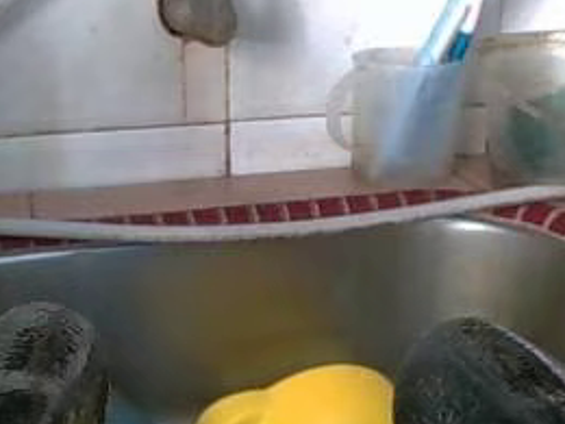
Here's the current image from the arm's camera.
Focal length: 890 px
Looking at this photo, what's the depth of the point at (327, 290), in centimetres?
52.8 centimetres.
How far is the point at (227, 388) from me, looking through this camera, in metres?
0.531 metres.
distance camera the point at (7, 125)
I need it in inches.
20.8 inches.
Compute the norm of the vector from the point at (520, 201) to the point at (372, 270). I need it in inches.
3.7 inches.
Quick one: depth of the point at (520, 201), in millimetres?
531 millimetres.
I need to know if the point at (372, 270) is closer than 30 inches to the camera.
Yes.
